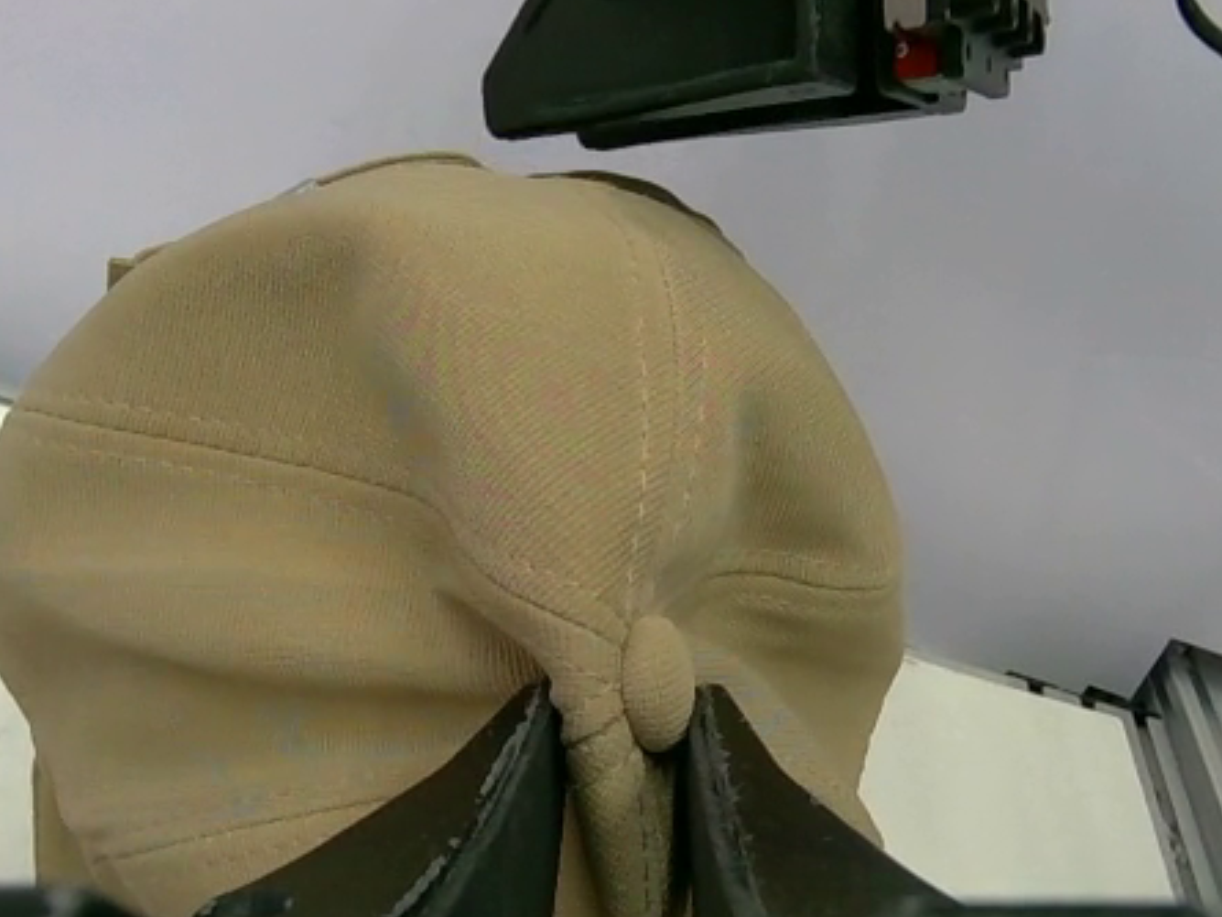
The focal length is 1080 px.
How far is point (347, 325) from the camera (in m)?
0.154
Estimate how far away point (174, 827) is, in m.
0.152
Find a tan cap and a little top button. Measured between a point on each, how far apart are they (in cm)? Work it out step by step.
Tan cap: pixel (437, 435), depth ≈ 14.4 cm
Little top button: pixel (657, 660), depth ≈ 14.3 cm
Difference in the image plane ≈ 4.2 cm
Depth difference = 14.4 − 14.3 = 0.1 cm
Total distance = √(difference in the image plane² + depth difference²) = √(4.2² + 0.1²) = 4.2 cm
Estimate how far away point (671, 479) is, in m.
0.149
